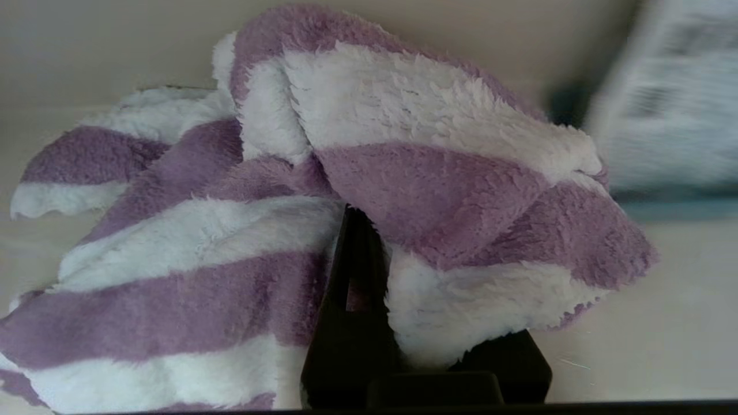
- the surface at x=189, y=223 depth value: 12.4 cm
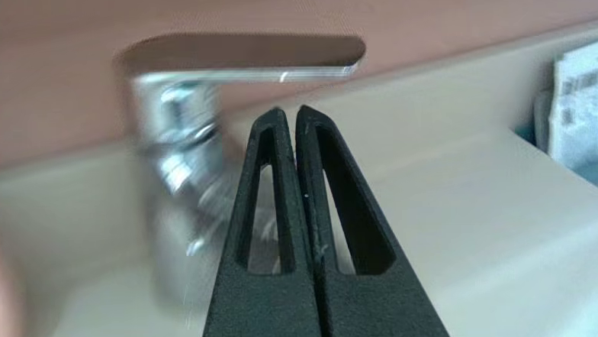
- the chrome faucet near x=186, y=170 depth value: 23.2 cm
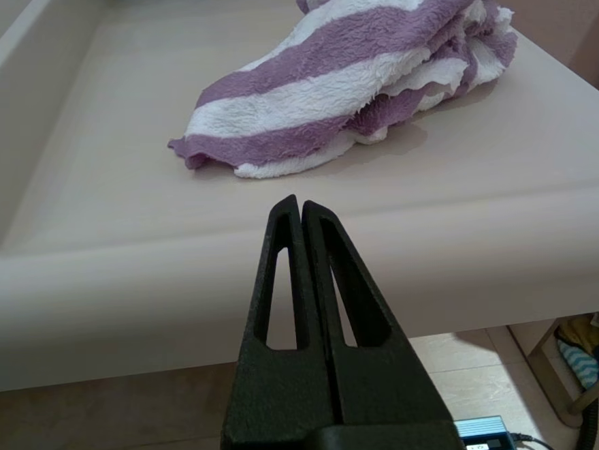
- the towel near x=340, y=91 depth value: 21.3 cm
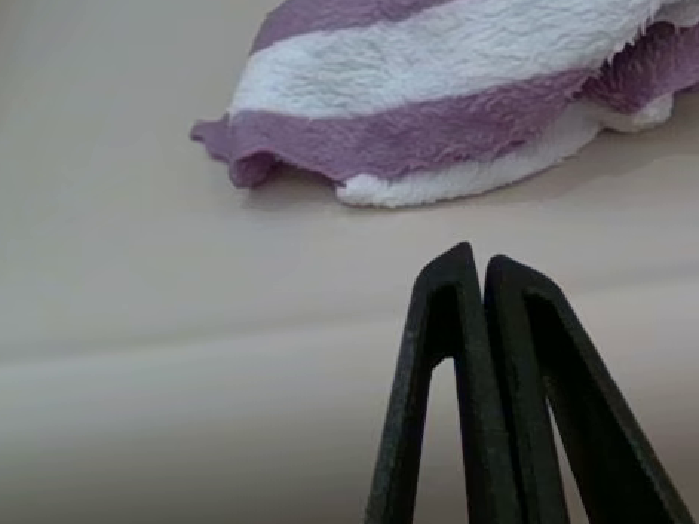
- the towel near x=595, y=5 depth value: 20.8 cm
